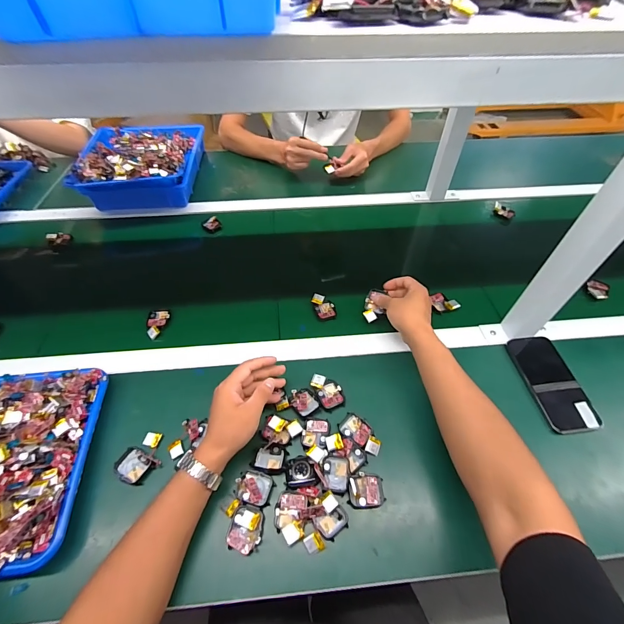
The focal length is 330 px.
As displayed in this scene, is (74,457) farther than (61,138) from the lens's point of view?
No

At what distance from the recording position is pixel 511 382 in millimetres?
531

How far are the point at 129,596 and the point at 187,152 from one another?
85.4 centimetres

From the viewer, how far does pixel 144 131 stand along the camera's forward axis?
89.6cm

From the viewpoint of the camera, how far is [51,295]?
1.35m

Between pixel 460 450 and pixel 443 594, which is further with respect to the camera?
pixel 443 594

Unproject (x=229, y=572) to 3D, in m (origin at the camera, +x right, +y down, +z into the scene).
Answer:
(-0.092, 0.293, 0.372)

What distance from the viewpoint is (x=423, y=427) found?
462mm

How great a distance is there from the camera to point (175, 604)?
350mm

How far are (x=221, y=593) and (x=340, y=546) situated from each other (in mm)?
139

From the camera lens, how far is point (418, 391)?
489 millimetres

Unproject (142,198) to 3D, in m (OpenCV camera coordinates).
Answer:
(-0.393, -0.263, 0.766)

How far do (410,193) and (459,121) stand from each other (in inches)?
7.26

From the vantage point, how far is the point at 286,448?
457mm

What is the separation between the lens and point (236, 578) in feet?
1.21

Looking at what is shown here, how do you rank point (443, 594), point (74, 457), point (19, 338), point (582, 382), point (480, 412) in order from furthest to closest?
point (443, 594)
point (19, 338)
point (582, 382)
point (74, 457)
point (480, 412)

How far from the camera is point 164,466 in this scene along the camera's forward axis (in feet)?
1.47

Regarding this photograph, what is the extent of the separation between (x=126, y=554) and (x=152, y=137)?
928 mm

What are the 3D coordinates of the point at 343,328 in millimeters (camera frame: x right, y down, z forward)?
(55, 29, 589)

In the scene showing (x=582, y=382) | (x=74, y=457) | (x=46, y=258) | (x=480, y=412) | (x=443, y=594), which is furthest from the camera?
(x=46, y=258)

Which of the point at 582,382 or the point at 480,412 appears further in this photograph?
the point at 582,382

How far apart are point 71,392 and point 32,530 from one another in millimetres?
166

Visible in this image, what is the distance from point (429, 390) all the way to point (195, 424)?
32.9cm
